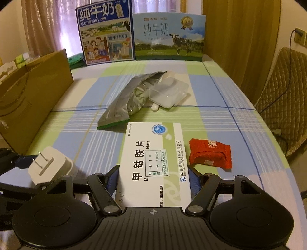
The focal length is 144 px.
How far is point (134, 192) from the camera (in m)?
0.11
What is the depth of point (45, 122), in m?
0.29
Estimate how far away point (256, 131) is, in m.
0.25
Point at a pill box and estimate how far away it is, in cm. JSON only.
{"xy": [153, 163], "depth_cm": 13.3}
